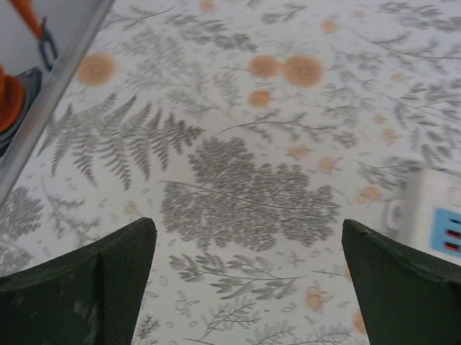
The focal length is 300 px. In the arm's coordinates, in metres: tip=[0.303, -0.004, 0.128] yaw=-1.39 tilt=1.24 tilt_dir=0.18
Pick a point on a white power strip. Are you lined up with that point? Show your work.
White power strip: at (446, 220)
Going straight down, the gripper lands at: (246, 257)
Gap right in the picture ≈ 0.155 m
Gap up in the picture ≈ 0.025 m
Picture right, in the arm's axes = (cos(yaw), sin(yaw)) = (cos(-1.39), sin(-1.39)) = (0.180, -0.984)
Picture up, in the arm's axes = (-sin(yaw), cos(yaw)) = (0.984, 0.180)
Move = gap right · picture right + gap up · picture up = 0.155 · (0.180, -0.984) + 0.025 · (0.984, 0.180) = (0.052, -0.148) m
New position = tip + move = (0.303, -0.004) + (0.052, -0.148) = (0.355, -0.152) m
Distance to move = √(0.052² + (-0.148)²) = 0.157 m
Lined up (within 0.02 m)? 0.157 ≥ 0.02, so no
